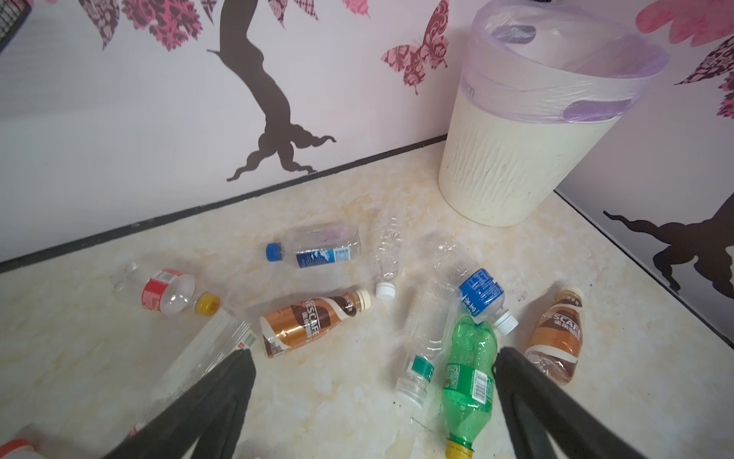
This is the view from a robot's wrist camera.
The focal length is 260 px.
Q: What distance separates the spot at pixel (180, 82) from the spot at pixel (166, 14)?
1: 0.18 m 2: 0.08 m
A: 2
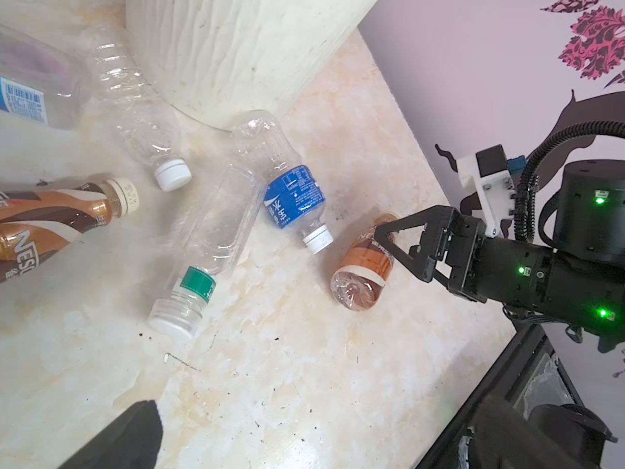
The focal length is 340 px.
Q: What distance separates the spot at pixel (207, 13) from the spot at pixel (317, 447)?
1: 0.40 m 2: 0.12 m 3: 0.07 m 4: 0.22 m
A: 1
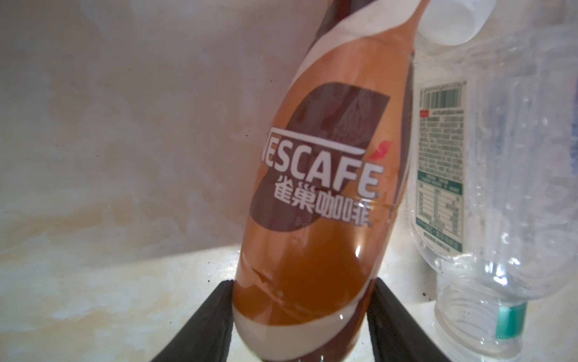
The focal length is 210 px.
Q: What distance separates the spot at pixel (225, 2) from the spot at pixel (108, 37)?
1: 0.01 m 2: 0.03 m 3: 0.05 m
A: 3
